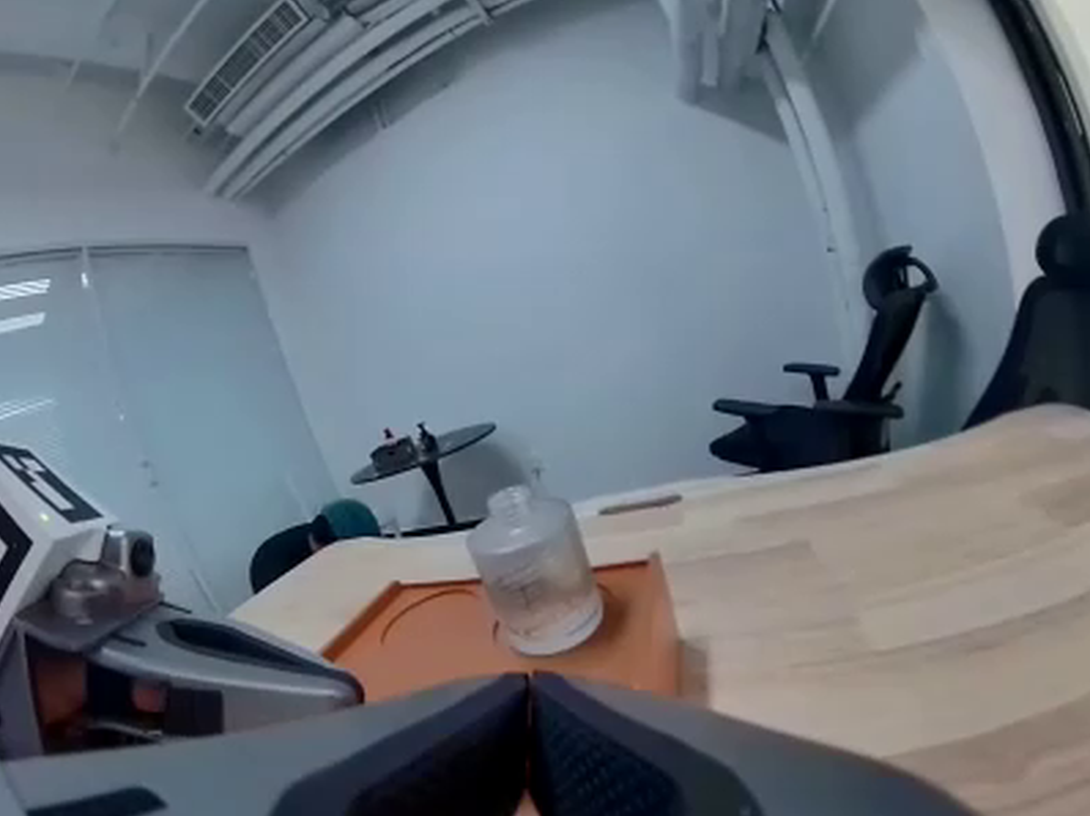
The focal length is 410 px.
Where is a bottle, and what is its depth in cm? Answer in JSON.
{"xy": [535, 565], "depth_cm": 22.5}
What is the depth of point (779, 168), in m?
1.472
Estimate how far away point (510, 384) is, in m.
2.236
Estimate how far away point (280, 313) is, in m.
2.418
